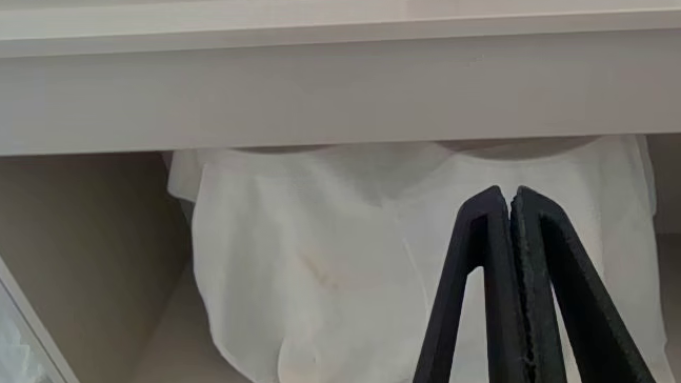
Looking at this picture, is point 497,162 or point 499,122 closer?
point 499,122

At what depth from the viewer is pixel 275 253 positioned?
2.532 feet

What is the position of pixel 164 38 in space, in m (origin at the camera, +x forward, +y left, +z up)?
(0.534, 0.124, 0.110)

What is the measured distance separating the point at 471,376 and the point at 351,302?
0.158m

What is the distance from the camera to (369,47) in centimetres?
51.3

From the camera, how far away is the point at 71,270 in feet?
2.708

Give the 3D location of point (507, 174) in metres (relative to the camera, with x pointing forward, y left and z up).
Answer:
(0.661, -0.164, 0.018)

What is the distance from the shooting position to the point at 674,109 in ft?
1.652

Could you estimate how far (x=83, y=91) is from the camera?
0.577m

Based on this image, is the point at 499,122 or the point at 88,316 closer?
the point at 499,122

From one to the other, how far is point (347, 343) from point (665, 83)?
464 mm

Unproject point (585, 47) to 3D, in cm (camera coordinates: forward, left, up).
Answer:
(48.3, -17.7, 10.5)

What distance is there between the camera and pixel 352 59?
521 mm

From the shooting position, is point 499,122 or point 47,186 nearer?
point 499,122

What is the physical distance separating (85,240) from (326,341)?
12.03 inches

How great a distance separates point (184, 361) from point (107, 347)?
0.321ft

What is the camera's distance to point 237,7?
0.552 metres

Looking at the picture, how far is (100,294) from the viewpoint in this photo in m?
0.877

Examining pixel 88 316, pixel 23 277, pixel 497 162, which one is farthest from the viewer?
pixel 88 316

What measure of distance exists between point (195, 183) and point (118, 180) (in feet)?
0.541

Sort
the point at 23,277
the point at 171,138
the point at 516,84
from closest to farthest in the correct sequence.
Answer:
the point at 516,84
the point at 171,138
the point at 23,277

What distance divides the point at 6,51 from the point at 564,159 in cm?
47.6

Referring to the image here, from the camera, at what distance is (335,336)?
0.797 meters
